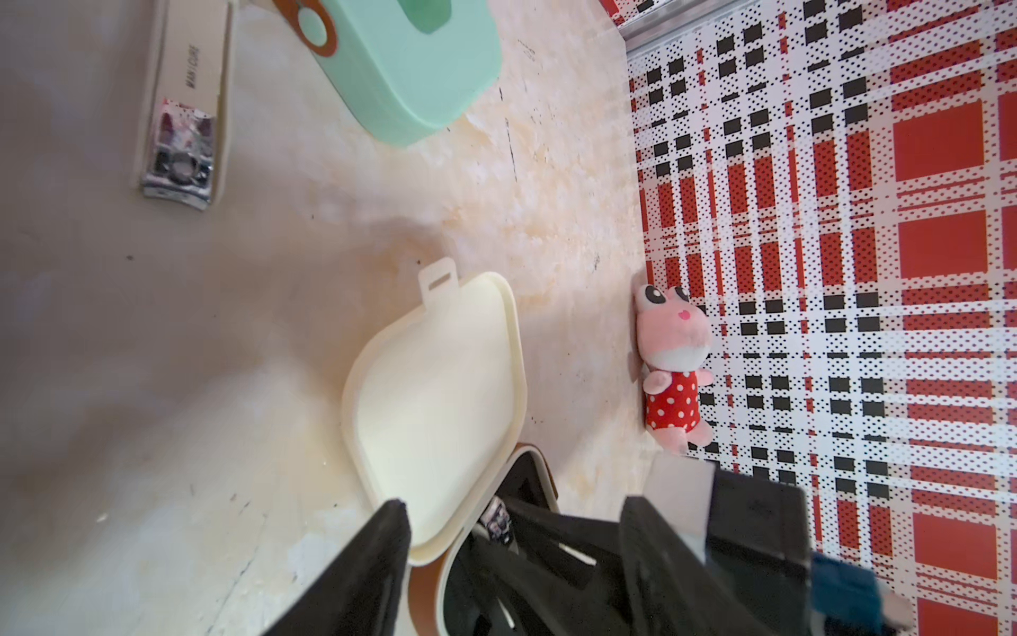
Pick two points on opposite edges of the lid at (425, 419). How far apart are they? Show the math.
Physical span ≈ 13.1 cm
Edge pixels: (372, 507), (507, 284)
Apparent span = √((507 - 372)² + (507 - 284)²) = 261 px
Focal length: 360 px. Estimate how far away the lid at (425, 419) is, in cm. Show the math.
Depth = focal length · physical span / apparent span = 360 · 13.1 / 261 = 18.1 cm
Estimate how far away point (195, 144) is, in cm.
10.4
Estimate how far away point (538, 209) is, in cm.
29.0
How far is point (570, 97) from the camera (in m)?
0.355
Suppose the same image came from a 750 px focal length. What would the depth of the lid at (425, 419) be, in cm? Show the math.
Depth = focal length · physical span / apparent span = 750 · 13.1 / 261 = 37.6 cm
